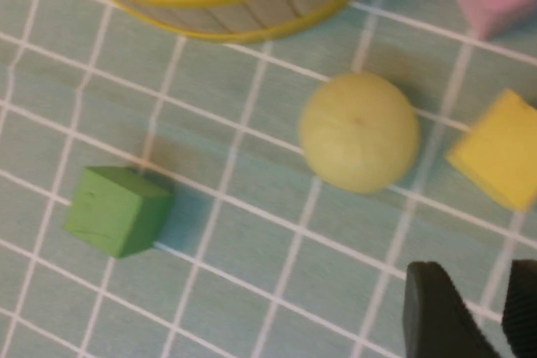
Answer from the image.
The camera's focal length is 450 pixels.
Input: With the yellow cube @ x=513, y=149 as the reference, is the green cube @ x=116, y=209 to its left or right in the image?
A) right
B) left
Output: B
Input: Is the green cube @ x=116, y=209 under 0.03 m across?
A) No
B) Yes
Output: A
Input: Taking the yellow cube @ x=513, y=149 as the reference point, is the yellow-green bun to the right or to the left in the picture?
A) left
B) right
Output: A
